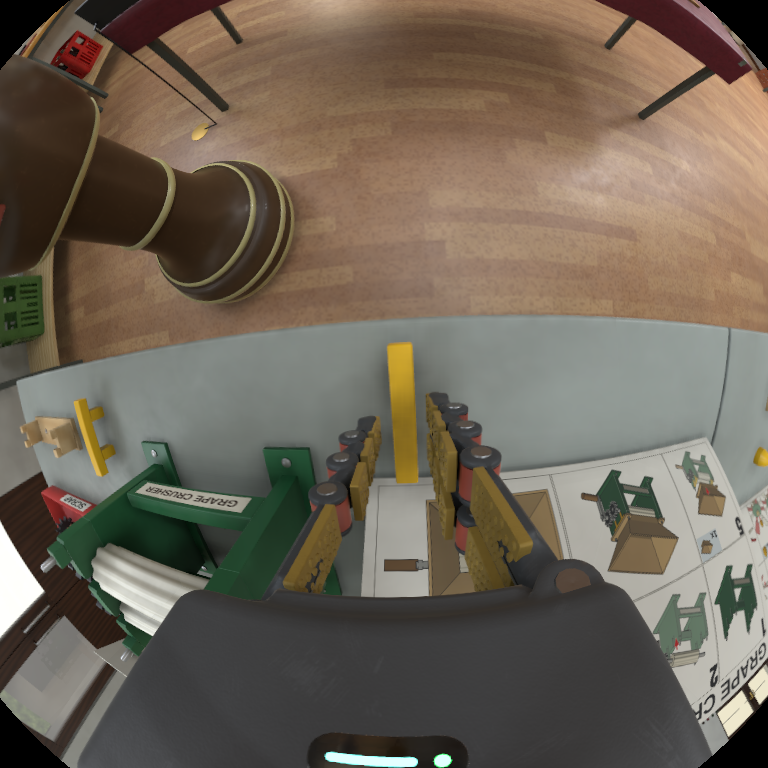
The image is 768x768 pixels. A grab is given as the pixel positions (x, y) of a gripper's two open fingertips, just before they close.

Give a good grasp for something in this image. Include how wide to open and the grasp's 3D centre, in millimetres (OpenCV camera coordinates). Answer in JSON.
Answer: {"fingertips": [[379, 407], [429, 405]], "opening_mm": 38, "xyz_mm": [16, 17, 222]}

